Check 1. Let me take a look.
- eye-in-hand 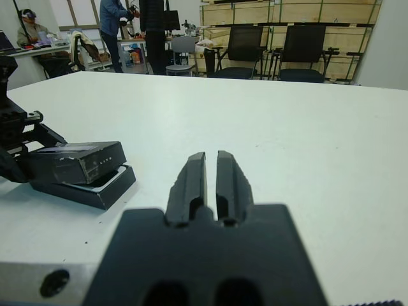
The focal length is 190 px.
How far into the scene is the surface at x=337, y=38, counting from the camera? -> approximately 200.4 cm
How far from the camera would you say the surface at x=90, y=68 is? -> approximately 284.3 cm
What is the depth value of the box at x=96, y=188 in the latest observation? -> approximately 18.4 cm
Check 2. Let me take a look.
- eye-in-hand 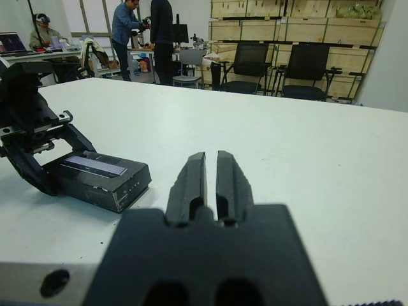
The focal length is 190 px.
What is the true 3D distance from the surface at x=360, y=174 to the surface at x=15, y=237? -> approximately 41.7 cm
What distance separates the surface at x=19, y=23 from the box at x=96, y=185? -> approximately 409.7 cm
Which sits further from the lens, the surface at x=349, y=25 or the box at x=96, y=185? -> the surface at x=349, y=25
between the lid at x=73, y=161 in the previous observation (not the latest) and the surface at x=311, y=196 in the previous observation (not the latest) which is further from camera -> the surface at x=311, y=196 in the previous observation (not the latest)
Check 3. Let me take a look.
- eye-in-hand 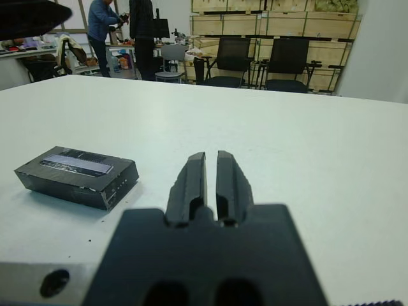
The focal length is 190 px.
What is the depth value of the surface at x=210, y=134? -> approximately 35.6 cm
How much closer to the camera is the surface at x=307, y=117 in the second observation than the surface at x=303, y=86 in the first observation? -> 9.8 cm
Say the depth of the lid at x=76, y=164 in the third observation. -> approximately 21.0 cm
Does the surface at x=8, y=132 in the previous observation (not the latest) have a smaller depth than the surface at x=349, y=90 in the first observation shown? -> yes
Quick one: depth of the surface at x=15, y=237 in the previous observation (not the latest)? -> approximately 17.5 cm
